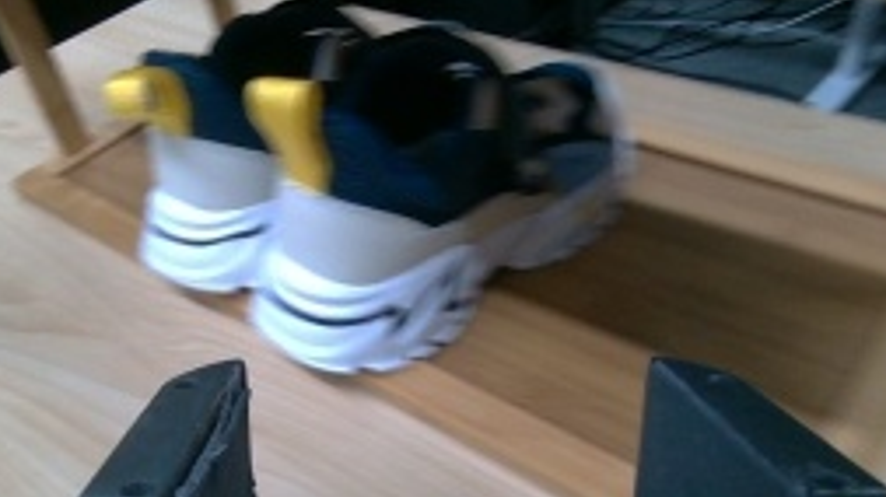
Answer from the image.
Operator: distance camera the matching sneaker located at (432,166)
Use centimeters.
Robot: Its depth is about 28.0 centimeters.
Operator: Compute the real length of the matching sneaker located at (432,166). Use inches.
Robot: I'd put the matching sneaker located at (432,166) at 7.9 inches.
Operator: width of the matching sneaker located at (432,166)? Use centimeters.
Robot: Something like 13.2 centimeters.
